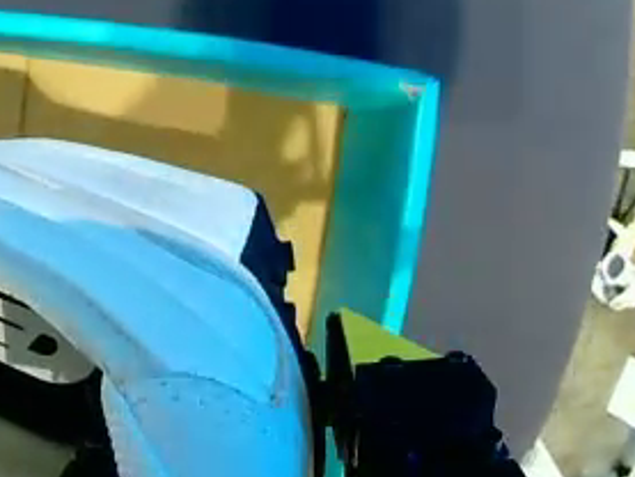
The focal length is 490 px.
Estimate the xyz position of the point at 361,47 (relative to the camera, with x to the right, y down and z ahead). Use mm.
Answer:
(29, -121, 292)

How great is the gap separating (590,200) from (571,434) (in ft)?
4.970

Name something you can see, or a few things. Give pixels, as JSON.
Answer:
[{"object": "white shoe", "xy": [3, 255]}]

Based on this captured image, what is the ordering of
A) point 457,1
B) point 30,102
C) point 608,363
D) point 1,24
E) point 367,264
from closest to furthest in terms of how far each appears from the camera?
point 1,24, point 367,264, point 30,102, point 457,1, point 608,363

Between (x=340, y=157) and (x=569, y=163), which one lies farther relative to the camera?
(x=569, y=163)

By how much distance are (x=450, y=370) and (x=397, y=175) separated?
11.0 centimetres

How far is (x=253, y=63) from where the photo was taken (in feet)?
0.512

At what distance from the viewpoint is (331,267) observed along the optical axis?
0.969 feet

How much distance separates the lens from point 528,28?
0.303 meters

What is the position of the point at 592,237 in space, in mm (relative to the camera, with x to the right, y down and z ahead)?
(229, 11, 362)

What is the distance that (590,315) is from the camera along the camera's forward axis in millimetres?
1323

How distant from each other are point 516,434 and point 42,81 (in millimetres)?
489

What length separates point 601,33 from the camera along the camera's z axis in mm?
313

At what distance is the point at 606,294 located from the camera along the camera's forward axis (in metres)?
1.185

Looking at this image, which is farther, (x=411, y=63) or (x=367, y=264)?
(x=411, y=63)

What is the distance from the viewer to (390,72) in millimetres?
162

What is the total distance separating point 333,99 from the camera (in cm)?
25.6

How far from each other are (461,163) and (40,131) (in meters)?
0.287
